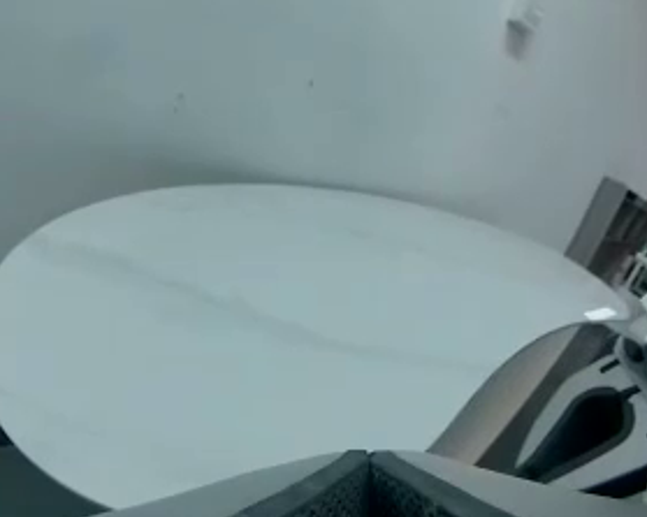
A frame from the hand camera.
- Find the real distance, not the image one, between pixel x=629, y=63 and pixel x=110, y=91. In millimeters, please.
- 1818 millimetres.
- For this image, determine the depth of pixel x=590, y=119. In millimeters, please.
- 1138 millimetres.
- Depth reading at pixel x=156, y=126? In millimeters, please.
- 621 millimetres.
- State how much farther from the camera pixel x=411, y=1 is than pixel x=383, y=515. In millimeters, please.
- 595 millimetres.
